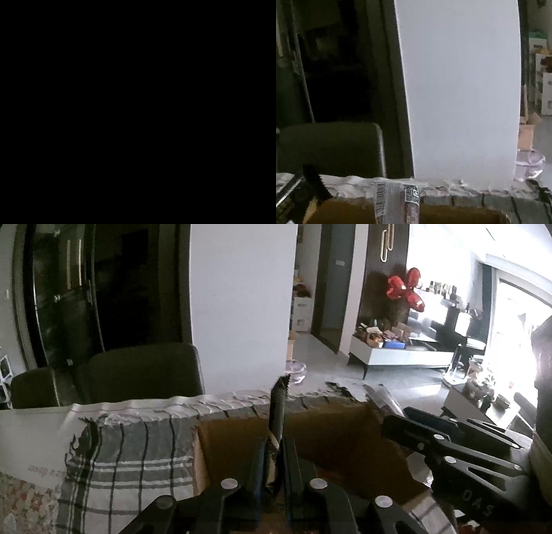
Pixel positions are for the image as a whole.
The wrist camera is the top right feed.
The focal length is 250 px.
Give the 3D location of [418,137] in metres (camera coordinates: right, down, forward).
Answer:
(0.025, 0.140, 1.341)

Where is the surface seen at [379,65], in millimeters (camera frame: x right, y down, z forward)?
(-191, -273, 1387)

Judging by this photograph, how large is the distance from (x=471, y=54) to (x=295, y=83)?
43.51 inches

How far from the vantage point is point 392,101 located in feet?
4.692

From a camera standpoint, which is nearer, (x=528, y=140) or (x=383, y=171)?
(x=383, y=171)

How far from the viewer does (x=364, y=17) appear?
138.3 centimetres

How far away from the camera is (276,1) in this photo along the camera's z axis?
4.405 feet

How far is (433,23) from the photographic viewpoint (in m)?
1.144

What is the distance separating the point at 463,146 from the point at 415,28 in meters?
0.668

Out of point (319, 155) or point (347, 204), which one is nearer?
point (347, 204)

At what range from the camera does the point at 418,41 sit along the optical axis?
3.887 ft

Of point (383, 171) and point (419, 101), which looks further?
point (419, 101)

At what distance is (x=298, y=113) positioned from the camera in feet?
5.176

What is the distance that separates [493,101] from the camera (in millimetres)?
1209

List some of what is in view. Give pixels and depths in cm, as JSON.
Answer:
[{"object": "white pillar", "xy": [454, 55], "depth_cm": 117.6}, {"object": "long snack bar", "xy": [398, 222], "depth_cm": 11.2}]

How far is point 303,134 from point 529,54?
3.544 m

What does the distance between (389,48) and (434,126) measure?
18.47 inches

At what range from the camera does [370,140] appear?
0.615 metres
